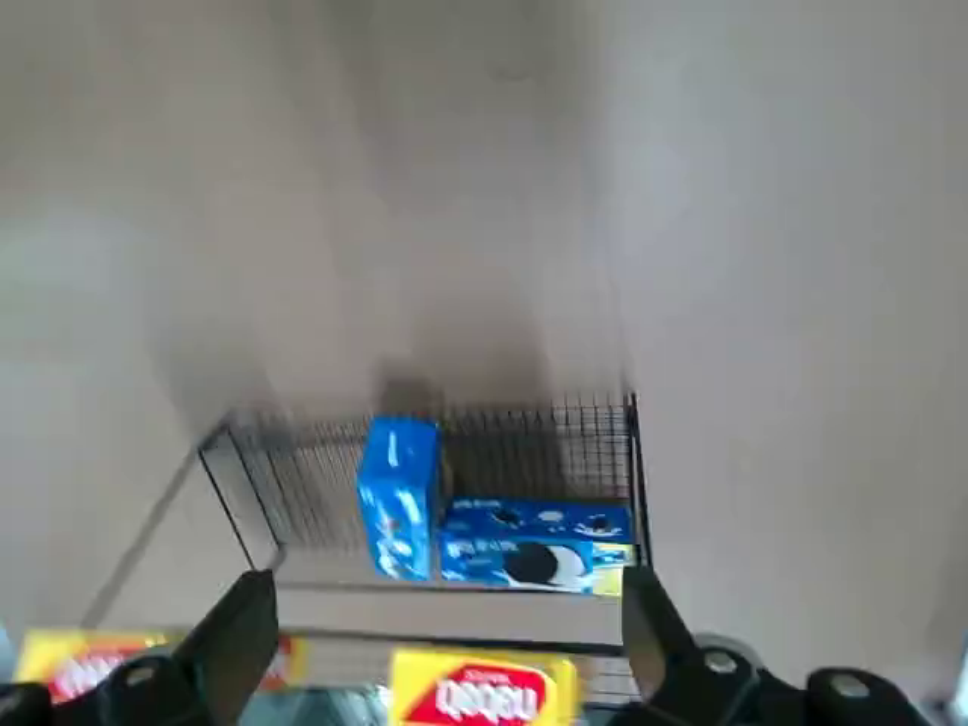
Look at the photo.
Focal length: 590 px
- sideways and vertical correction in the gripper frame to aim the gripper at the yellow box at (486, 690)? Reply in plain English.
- The alignment correction needed for the yellow box at (486, 690) in gripper coordinates is 0.3 inches right and 4.8 inches down.
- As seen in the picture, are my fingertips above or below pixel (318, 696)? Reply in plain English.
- The fingertips appear above pixel (318, 696) in the picture.
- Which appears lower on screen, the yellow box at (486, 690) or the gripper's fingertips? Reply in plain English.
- The yellow box at (486, 690) is lower in the picture.
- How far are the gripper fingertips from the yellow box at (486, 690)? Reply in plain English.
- Straight-line range from the fingertips to the yellow box at (486, 690): 6.8 inches.
